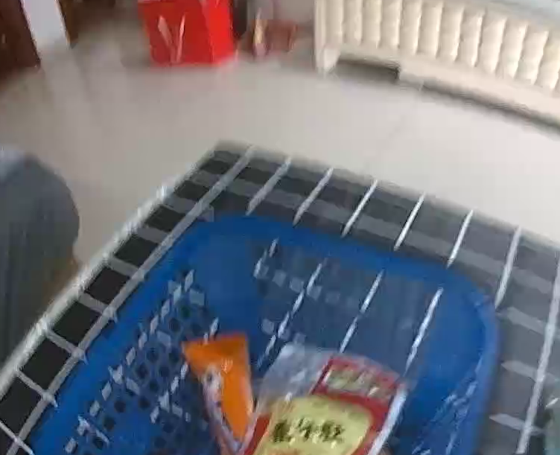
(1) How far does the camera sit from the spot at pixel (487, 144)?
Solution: That's 1.271 m.
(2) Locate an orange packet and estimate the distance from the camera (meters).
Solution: (222, 380), 0.257 m
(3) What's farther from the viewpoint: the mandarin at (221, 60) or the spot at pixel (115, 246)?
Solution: I can't answer that: there isn't a mandarin in the photo.
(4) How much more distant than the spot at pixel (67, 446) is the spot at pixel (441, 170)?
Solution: It's 1.003 m deeper.
